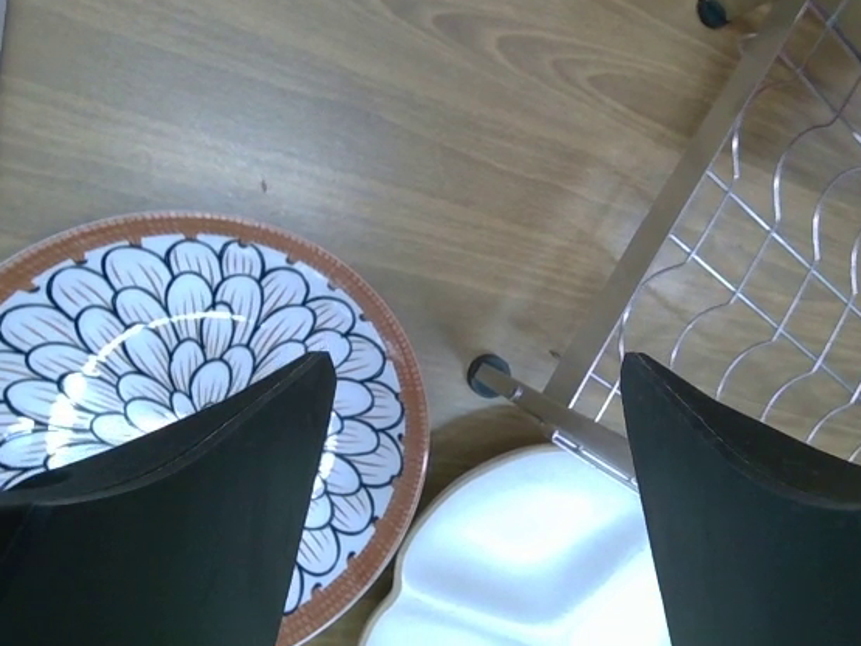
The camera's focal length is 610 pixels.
If the white-and-dark floral plate seen at (140, 319) stays put, does the dish rack seen at (804, 269) need a nudge closer to the camera or farther from the camera to meet it? Answer: closer
To bring the dish rack seen at (804, 269) to the white-and-dark floral plate seen at (140, 319), should the robot move it toward the left or the right side of the image? Answer: left
